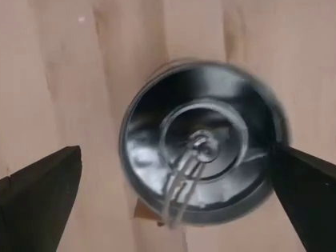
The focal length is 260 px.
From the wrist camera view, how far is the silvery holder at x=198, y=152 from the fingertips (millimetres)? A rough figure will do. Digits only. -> 13
